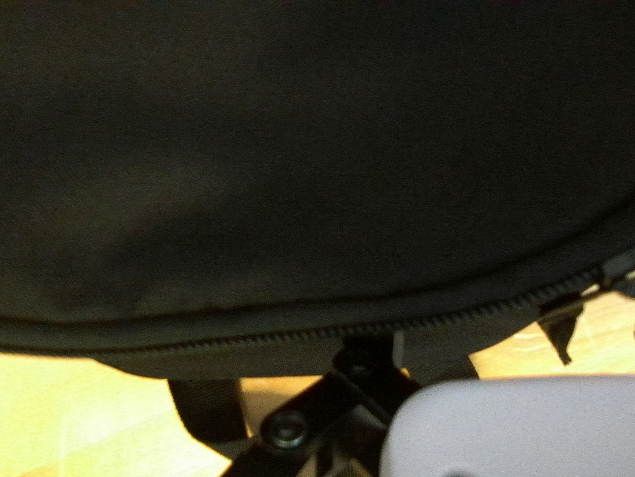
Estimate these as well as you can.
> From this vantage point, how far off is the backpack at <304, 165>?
about 101mm
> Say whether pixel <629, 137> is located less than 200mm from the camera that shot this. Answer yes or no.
yes
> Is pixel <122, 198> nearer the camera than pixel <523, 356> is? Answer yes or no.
yes
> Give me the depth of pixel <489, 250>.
about 96mm
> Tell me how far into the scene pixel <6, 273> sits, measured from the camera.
about 102mm
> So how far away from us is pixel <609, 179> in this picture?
about 93mm
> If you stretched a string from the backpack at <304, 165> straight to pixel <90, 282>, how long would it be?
about 53mm
